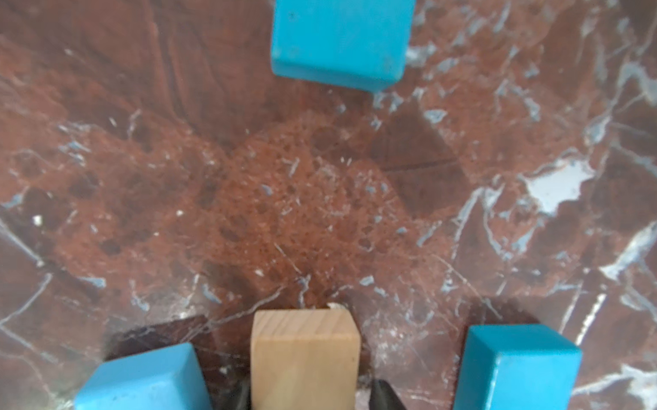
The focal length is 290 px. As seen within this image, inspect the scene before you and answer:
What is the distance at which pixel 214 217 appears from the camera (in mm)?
80

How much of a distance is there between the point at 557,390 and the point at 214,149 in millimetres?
124

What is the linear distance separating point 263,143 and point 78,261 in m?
0.061

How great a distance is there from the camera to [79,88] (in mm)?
70

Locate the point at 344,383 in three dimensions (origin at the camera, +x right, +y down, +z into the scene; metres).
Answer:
(0.004, 0.047, 0.079)

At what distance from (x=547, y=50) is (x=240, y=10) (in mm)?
84

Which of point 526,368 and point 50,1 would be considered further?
point 526,368

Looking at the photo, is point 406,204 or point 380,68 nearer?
point 380,68

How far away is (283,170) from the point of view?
0.081 m

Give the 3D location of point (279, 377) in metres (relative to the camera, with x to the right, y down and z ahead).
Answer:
(-0.014, 0.045, 0.076)

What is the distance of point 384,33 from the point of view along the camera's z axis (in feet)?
0.214

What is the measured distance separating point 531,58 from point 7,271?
0.515 ft

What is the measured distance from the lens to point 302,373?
0.077 meters

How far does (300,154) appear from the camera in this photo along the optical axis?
0.081 m

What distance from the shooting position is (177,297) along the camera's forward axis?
3.26 inches

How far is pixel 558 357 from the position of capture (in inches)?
3.50

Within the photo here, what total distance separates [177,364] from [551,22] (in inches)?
5.37

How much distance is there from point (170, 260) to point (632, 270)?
0.507 ft

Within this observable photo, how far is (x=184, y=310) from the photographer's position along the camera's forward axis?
0.274 ft

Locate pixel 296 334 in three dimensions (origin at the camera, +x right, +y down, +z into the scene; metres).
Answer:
(-0.009, 0.033, 0.077)
